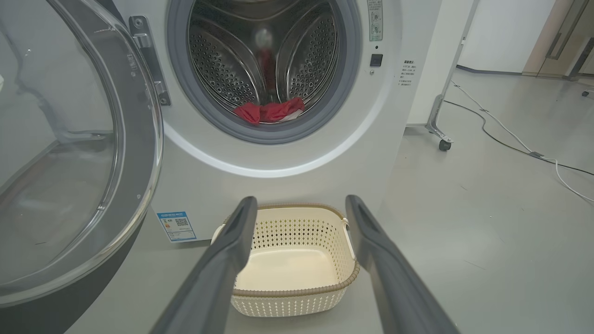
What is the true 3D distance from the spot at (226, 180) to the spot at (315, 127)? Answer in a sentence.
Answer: Measured point to point, the spot at (226, 180) and the spot at (315, 127) are 227 millimetres apart.
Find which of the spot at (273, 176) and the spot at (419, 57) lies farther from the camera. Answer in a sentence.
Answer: Between the spot at (419, 57) and the spot at (273, 176), the one that lies farther from the camera is the spot at (273, 176).
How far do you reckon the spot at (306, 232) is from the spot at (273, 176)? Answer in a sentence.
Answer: A string stretched from the spot at (306, 232) to the spot at (273, 176) would measure 172 millimetres.
